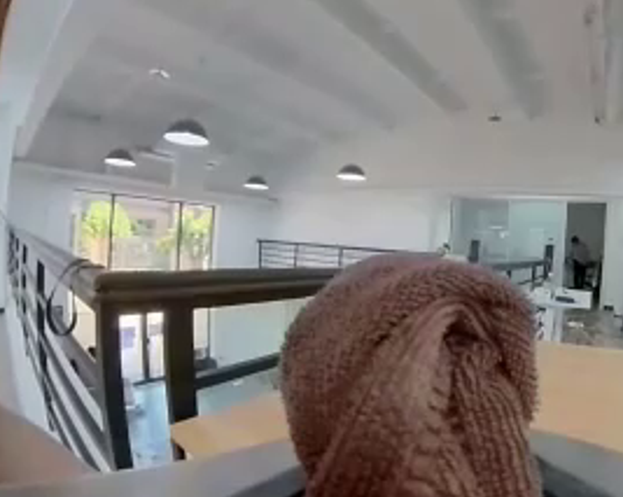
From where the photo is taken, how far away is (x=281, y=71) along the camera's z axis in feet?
18.135

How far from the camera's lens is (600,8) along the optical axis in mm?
2121

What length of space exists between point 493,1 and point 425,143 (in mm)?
3897

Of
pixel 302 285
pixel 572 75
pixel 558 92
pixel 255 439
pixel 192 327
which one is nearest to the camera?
pixel 255 439

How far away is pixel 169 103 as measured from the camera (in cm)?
748.3

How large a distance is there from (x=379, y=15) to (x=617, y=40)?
2.787m

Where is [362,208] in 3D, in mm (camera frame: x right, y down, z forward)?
(1050, -833, 7388)

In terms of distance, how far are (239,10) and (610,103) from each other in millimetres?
5340

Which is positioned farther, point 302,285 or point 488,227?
point 488,227

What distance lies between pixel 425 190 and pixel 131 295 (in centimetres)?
654.6

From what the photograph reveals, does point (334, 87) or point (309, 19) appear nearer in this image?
point (309, 19)

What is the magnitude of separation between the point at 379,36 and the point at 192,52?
2.916 m

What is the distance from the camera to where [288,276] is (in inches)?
38.60

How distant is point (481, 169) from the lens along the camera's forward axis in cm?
604.2

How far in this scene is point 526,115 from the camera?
17.459 ft

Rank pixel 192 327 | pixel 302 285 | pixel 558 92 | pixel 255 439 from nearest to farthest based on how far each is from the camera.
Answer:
pixel 255 439 < pixel 192 327 < pixel 302 285 < pixel 558 92

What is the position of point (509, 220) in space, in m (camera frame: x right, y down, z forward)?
(3.725, -0.551, 5.992)

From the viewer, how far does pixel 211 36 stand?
15.509 feet

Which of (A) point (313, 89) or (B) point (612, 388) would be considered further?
(A) point (313, 89)

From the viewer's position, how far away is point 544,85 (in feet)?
13.576

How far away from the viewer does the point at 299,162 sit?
26.833 ft

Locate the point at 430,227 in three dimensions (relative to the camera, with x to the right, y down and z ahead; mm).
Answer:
(2264, -410, 6546)

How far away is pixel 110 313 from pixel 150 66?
666.5 centimetres
